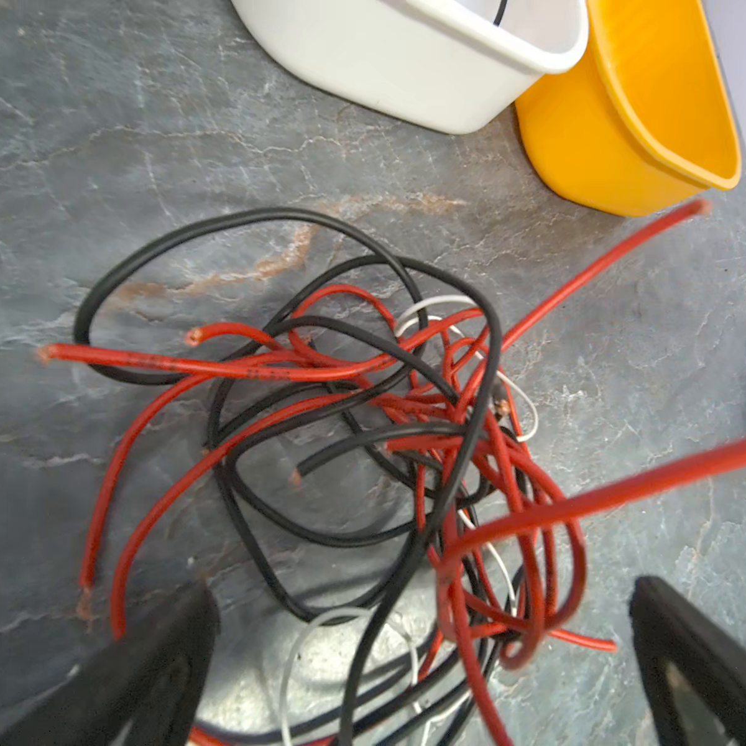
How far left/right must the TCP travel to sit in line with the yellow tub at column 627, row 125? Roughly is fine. right: 11 cm
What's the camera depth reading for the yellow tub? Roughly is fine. roughly 21 cm
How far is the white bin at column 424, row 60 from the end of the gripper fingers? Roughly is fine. roughly 18 cm
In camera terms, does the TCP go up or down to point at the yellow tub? up
